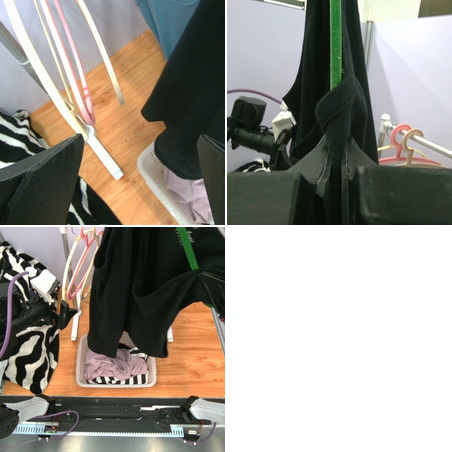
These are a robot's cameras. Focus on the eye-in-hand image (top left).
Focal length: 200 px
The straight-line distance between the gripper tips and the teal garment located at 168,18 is 41.1cm.
